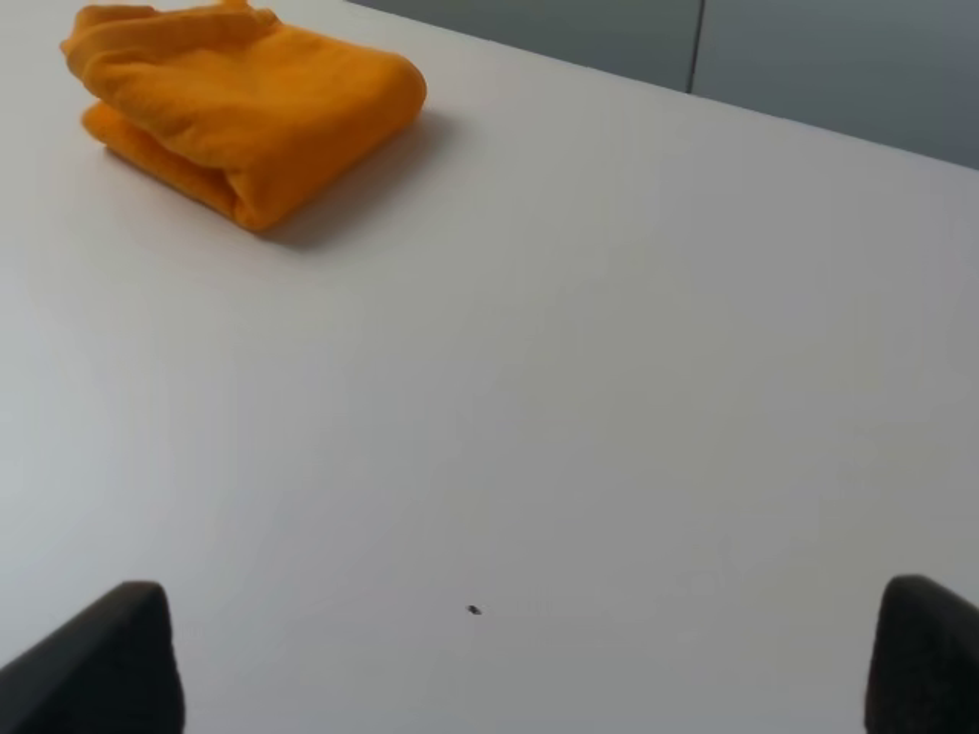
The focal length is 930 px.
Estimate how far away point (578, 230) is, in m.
0.548
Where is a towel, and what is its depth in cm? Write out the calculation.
Pixel: (247, 100)
Opposite edges: (62, 49), (364, 157)
Size in pixels = sqrt((364 - 62)^2 + (157 - 49)^2) = 321 px
Real size ≈ 18.9 cm
Depth = focal length * real size / size in pixels = 930 * 18.9 / 321 = 54.8 cm
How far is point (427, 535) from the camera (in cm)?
41.6
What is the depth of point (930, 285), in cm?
52.9
